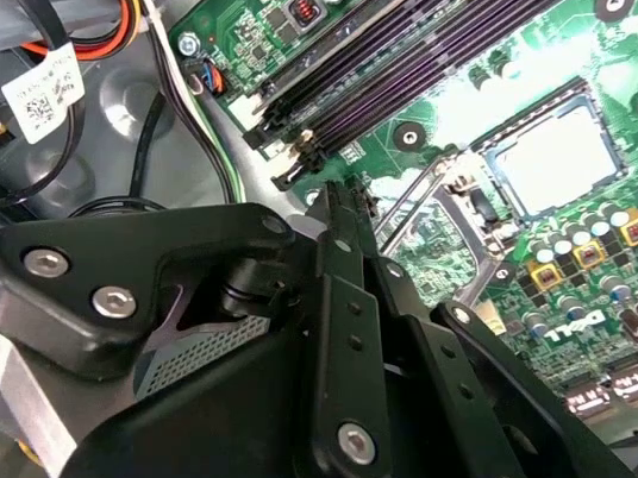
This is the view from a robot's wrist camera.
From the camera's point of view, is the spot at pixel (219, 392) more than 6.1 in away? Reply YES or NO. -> NO
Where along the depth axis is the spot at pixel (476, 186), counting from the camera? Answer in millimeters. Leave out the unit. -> 185
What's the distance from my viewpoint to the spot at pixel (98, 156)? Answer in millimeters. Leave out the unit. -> 198
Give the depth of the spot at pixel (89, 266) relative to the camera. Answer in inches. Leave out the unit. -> 3.0
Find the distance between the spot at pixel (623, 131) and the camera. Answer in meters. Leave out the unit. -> 0.173
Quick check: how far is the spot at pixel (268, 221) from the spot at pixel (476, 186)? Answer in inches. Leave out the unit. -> 4.1
